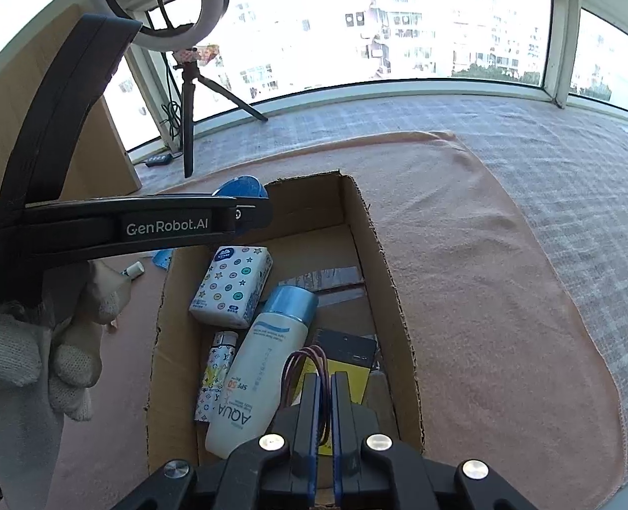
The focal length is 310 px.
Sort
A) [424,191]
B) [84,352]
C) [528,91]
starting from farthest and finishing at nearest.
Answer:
1. [528,91]
2. [424,191]
3. [84,352]

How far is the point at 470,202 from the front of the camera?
322mm

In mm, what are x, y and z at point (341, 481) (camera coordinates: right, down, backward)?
(7, 55, -60)

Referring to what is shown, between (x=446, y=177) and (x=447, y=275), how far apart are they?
15.7 centimetres

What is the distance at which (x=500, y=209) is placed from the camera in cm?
30.6

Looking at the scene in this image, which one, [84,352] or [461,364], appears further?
[461,364]

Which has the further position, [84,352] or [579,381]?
[579,381]

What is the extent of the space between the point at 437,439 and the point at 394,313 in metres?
0.100

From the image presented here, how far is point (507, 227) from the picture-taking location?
28.9cm

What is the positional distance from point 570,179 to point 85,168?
2.693 feet

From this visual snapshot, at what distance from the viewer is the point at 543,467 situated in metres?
0.140

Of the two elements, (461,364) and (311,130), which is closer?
(461,364)

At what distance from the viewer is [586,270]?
9.49 inches

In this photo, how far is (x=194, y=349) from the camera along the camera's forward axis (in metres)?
0.243

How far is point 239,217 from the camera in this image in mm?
158

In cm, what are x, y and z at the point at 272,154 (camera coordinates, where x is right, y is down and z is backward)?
(-6.6, -16.0, -46.4)

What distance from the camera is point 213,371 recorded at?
8.87 inches

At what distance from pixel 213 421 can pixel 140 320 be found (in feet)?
0.563

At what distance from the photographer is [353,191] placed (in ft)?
0.884

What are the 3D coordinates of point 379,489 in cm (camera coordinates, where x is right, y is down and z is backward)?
(1.6, 5.5, -5.7)

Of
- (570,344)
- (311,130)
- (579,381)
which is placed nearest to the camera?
(579,381)

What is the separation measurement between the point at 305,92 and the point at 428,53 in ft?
0.916

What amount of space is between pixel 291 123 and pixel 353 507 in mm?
572
